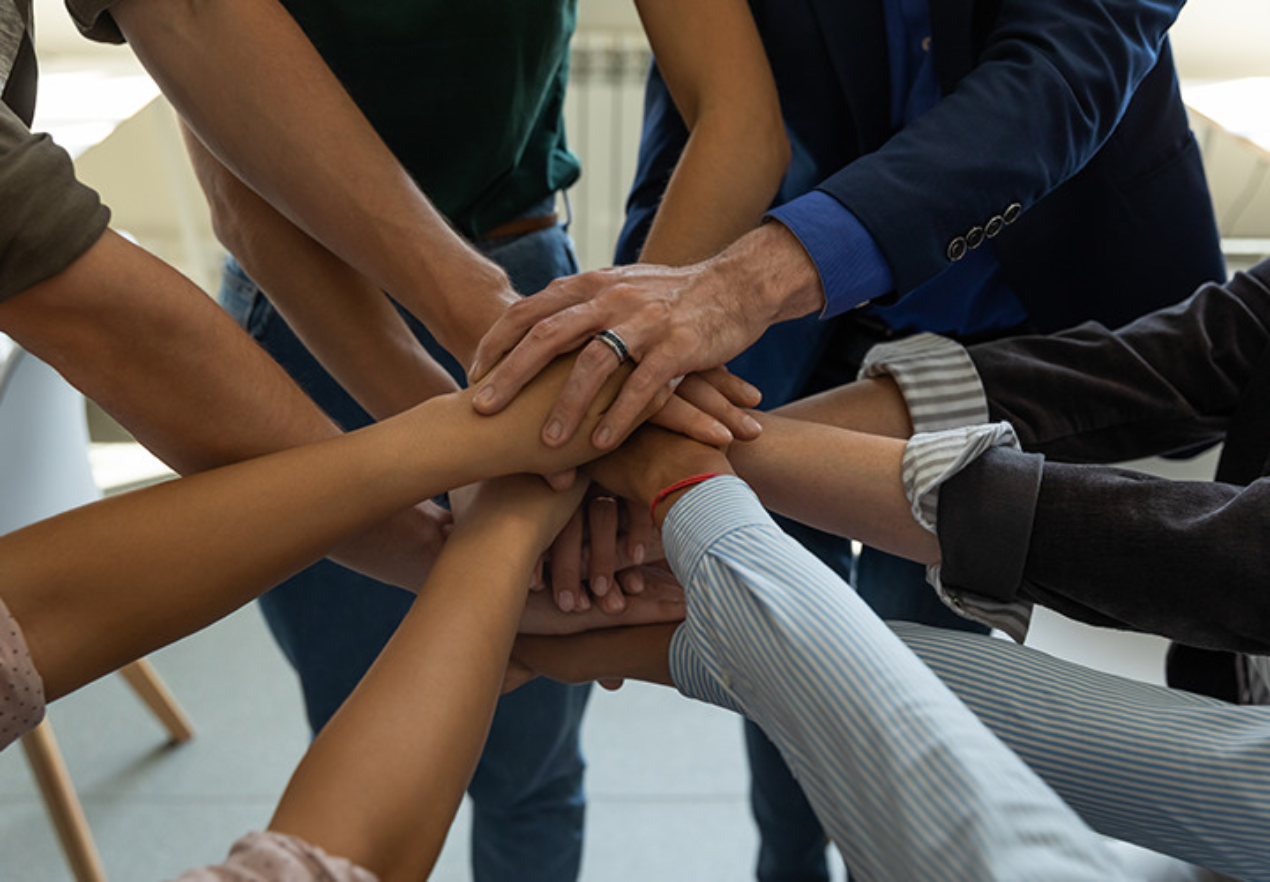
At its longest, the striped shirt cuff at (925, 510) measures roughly 12 cm.
